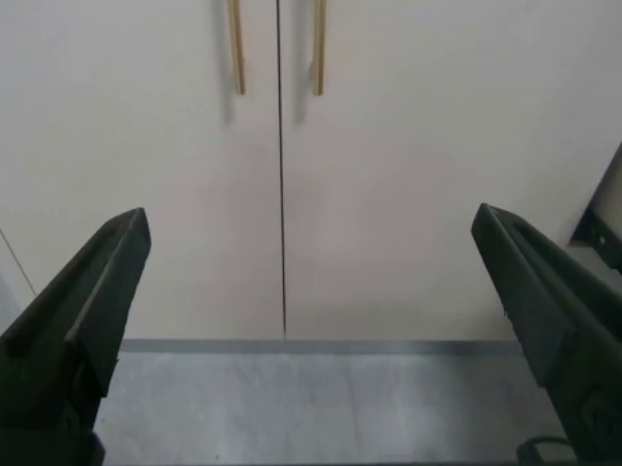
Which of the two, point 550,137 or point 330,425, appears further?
point 330,425

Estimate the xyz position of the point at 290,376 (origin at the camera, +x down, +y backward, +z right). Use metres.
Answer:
(0.292, -0.886, -0.044)

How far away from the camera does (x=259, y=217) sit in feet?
2.057

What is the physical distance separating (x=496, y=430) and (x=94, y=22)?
89.2 cm

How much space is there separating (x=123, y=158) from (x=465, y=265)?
0.527 m

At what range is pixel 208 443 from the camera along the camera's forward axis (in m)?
0.772

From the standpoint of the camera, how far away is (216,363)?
90.4 centimetres

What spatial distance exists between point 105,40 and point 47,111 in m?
0.123

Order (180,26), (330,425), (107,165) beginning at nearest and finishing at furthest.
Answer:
(180,26) → (107,165) → (330,425)

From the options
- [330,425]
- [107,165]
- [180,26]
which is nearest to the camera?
[180,26]

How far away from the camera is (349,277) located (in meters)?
0.714

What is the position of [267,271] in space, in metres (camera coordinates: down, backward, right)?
(0.061, -0.698, -0.071)

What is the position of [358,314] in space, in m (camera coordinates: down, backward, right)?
(0.141, -0.773, 0.081)

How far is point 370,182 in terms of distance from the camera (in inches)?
23.50

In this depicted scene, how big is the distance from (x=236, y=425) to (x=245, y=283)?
11.45 inches

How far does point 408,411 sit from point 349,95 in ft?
1.994

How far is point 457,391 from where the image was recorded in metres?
0.873

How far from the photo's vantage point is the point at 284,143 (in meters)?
0.554

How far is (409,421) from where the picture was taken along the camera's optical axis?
823 millimetres

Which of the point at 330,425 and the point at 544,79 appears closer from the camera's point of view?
the point at 544,79

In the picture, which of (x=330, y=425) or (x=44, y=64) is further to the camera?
(x=330, y=425)

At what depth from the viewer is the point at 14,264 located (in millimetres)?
660

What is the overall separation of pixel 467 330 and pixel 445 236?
0.786 ft
